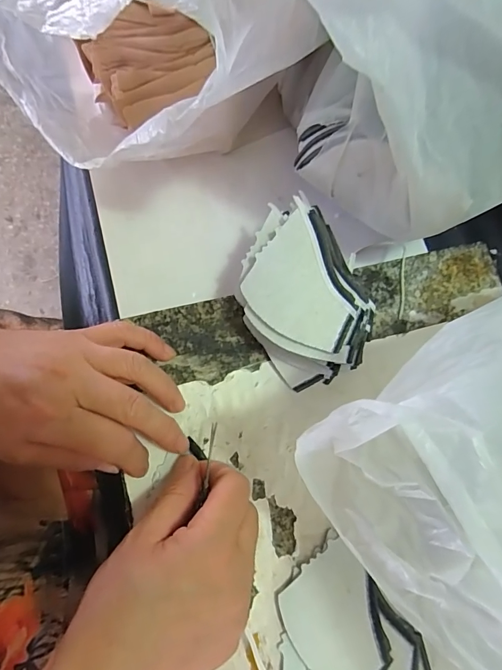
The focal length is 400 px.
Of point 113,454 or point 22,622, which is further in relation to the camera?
point 22,622

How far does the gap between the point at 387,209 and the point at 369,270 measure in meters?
0.05

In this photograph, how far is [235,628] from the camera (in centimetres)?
20.1

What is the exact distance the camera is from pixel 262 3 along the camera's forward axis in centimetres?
19.0

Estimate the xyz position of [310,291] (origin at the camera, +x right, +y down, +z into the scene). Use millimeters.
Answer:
(38, -27, 256)

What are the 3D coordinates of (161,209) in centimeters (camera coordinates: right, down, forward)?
(-7.5, -10.5, 33.9)

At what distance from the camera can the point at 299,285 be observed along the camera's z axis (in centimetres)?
25.7

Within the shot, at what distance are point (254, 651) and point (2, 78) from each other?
0.46 meters

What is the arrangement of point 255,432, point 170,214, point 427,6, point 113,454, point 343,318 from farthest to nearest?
point 170,214 → point 255,432 → point 343,318 → point 113,454 → point 427,6

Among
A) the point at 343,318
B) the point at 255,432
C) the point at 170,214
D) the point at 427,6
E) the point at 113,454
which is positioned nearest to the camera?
the point at 427,6

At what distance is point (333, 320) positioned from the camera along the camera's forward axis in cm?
25.1

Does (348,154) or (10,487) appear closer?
(348,154)

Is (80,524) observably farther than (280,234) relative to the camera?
Yes

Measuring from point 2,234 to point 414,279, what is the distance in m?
1.16

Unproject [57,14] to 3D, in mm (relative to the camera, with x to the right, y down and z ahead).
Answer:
(-122, -202, 255)

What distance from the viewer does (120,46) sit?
0.928 feet

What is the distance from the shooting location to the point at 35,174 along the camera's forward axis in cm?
113.8

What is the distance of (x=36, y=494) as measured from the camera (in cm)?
30.7

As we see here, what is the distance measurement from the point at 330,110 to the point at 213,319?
15.9 centimetres

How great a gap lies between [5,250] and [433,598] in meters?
1.24

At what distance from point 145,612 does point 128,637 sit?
0.01 metres

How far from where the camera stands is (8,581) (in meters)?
0.27

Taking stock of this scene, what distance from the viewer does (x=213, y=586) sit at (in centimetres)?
19.3
